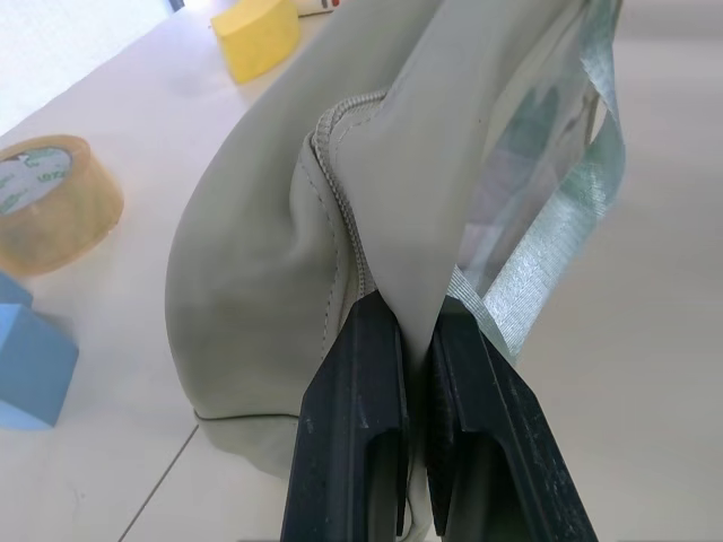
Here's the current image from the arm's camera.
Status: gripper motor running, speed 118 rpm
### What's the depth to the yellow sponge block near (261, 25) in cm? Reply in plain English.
It's about 41.1 centimeters away.

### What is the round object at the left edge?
A roll of tan packing tape

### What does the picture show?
A black gripper holds a grey-green zipped bag above a pale surface with a few other objects around it.

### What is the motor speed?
The motor speed is 118 rpm.

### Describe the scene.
A black two-fingered gripper is pinching a soft grey-green bag with a zip and a shiny pale teal strap or trim. The bag is over a pale surface. To the left are a roll of tape and light blue blocks, with a yellow block near the top.

